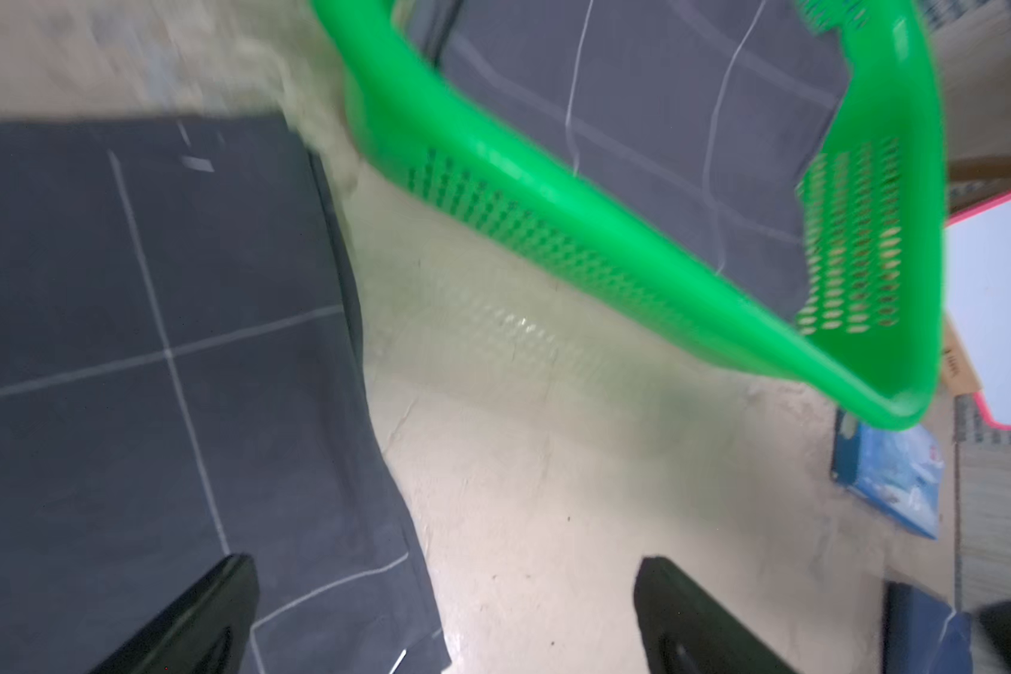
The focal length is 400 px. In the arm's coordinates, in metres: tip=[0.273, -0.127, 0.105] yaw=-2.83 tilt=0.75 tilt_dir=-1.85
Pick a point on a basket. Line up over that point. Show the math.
Basket: pixel (515, 175)
Spot straight below the gripper: (360, 501)
Gap right in the picture ≈ 0.012 m
Gap up in the picture ≈ 0.094 m
Picture right, in the arm's axes = (cos(yaw), sin(yaw)) = (cos(-2.83), sin(-2.83)) = (-0.952, -0.307)
Picture up, in the arm's axes = (-sin(yaw), cos(yaw)) = (0.307, -0.952)
Move = gap right × picture right + gap up × picture up = 0.012 × (-0.952, -0.307) + 0.094 × (0.307, -0.952) = (0.017, -0.093) m
New position = tip + move = (0.273, -0.127) + (0.017, -0.093) = (0.290, -0.220) m
Distance to move = √(0.017² + (-0.093)²) = 0.095 m
Lined up already (within 0.02 m)? 0.095 ≥ 0.02, so no
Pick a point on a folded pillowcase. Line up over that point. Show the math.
Folded pillowcase: pixel (82, 310)
Spot straight below the gripper: (360, 501)
Gap right in the picture ≈ -0.097 m
Gap up in the picture ≈ 0.068 m
Picture right, in the arm's axes = (cos(yaw), sin(yaw)) = (cos(-2.83), sin(-2.83)) = (-0.952, -0.307)
Picture up, in the arm's axes = (-sin(yaw), cos(yaw)) = (0.307, -0.952)
Move = gap right × picture right + gap up × picture up = -0.097 × (-0.952, -0.307) + 0.068 × (0.307, -0.952) = (0.113, -0.035) m
New position = tip + move = (0.273, -0.127) + (0.113, -0.035) = (0.386, -0.162) m
Distance to move = √(0.113² + (-0.035)²) = 0.118 m
Lined up already (within 0.02 m)? 0.118 ≥ 0.02, so no
